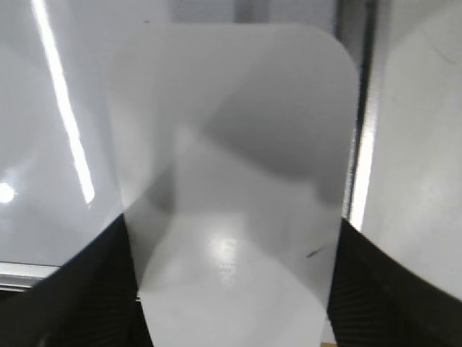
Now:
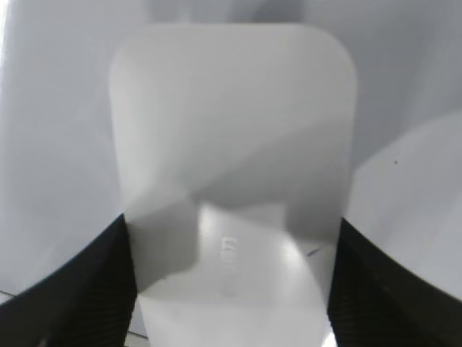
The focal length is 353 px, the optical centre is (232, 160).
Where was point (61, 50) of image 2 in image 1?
out of view
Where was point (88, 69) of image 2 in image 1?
out of view
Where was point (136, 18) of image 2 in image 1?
out of view
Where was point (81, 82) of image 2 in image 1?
out of view
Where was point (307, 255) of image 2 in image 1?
moved
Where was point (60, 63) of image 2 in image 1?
out of view
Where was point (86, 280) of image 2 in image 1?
on the gripper
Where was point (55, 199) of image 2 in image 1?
out of view
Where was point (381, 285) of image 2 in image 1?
on the gripper
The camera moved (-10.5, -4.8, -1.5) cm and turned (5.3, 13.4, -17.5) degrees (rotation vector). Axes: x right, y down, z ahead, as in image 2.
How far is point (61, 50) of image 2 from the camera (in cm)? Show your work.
Same point in image 1: out of view, so can't triangulate
Depth ~ 13.6 cm
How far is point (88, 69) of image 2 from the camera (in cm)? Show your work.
Same point in image 1: out of view, so can't triangulate
Depth ~ 13.8 cm
